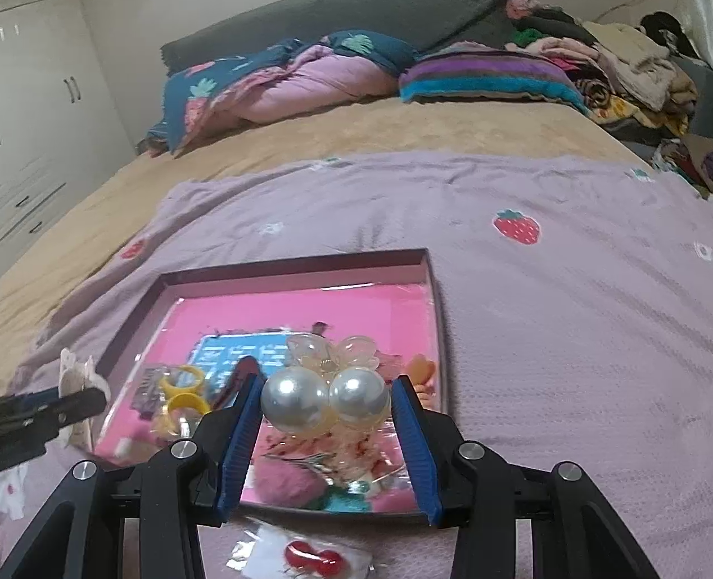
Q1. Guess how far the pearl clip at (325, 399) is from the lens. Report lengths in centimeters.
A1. 10.5 centimeters.

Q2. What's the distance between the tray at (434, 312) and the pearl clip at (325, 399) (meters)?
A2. 0.172 meters.

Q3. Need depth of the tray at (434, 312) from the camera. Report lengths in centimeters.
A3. 26.2 centimeters.

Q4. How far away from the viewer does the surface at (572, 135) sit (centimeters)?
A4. 62.0 centimeters.

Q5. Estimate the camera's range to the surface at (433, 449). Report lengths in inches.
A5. 3.0 inches.

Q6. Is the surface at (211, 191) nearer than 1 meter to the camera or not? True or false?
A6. True.

